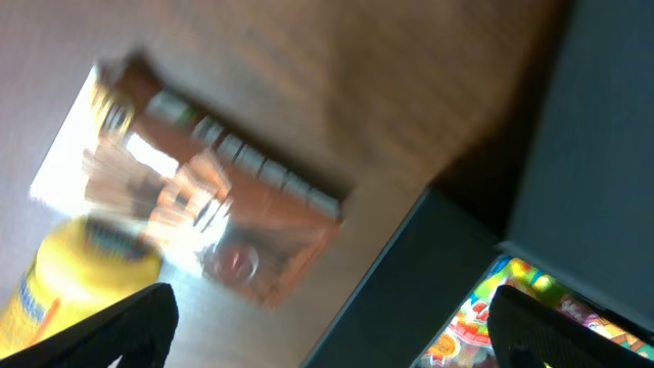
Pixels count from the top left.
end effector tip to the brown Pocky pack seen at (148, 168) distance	0.12 m
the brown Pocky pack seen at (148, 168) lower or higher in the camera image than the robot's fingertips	higher
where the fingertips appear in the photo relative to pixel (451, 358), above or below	above
